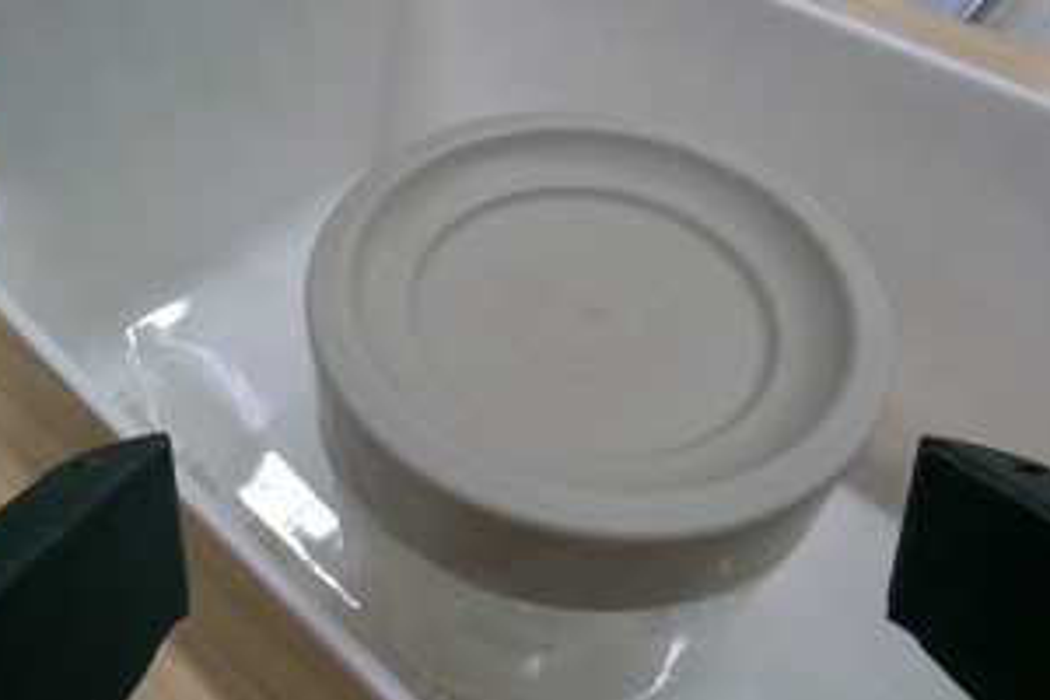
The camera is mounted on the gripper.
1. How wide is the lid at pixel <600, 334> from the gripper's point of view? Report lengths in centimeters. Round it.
8
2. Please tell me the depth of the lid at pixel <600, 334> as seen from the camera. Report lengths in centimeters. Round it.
11
